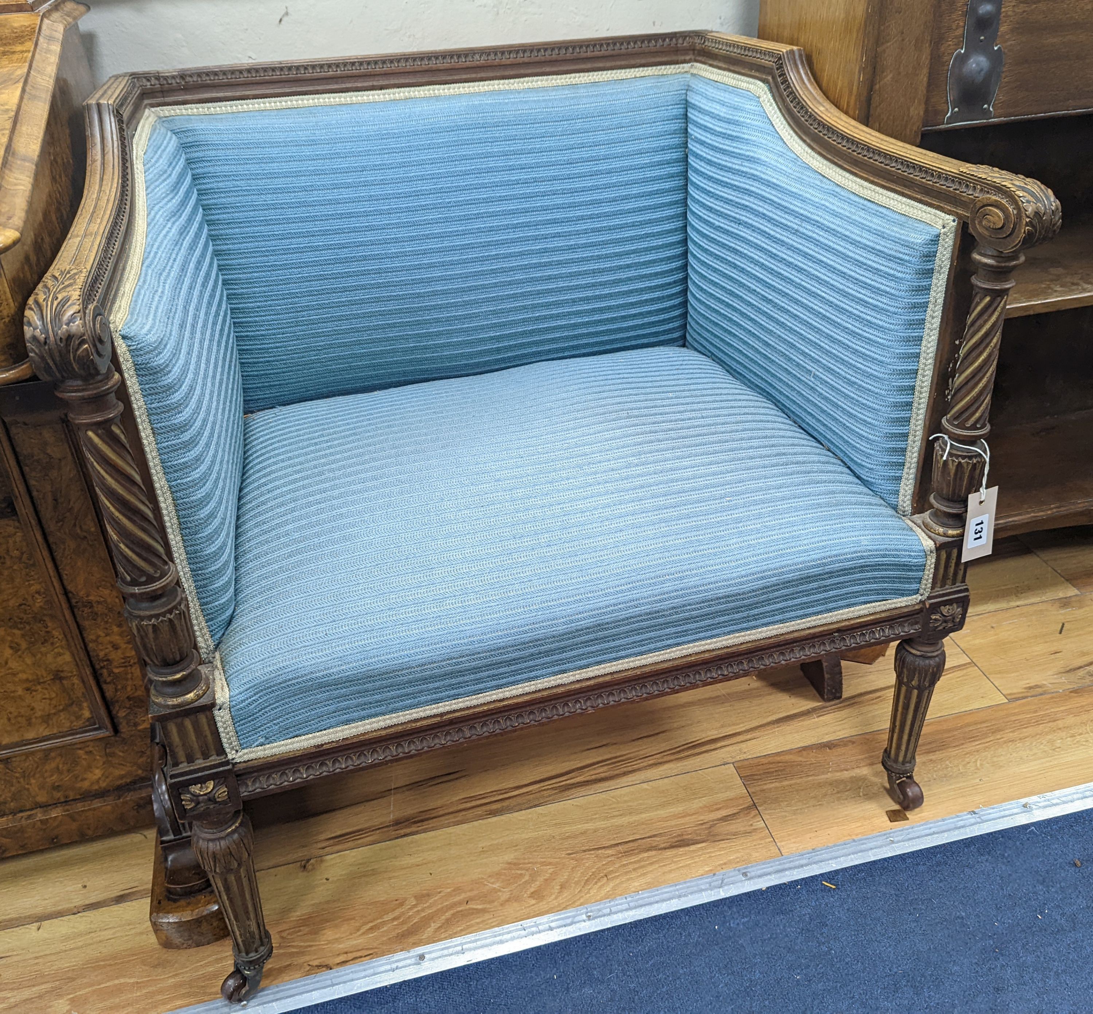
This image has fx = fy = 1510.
1. Work out how long the paper auction tag at <979, 524> is. No need to be exact. Tell me briefly.
It measures roughly 60 mm.
2. Report the longest visible dimension of the blue upholstered seat cushion at <531, 533>. No need to be exact. Tell me briefly.
around 516 mm
3. how far between the blue upholstered seat cushion at <531, 533> and the paper auction tag at <979, 524>
No need to be exact. Tell me briefly.
approx 363 mm
4. How wide is the string tie on tag at <973, 448> where the fingers would close on it? No need to be exact. Tell me briefly.
About 37 mm across.
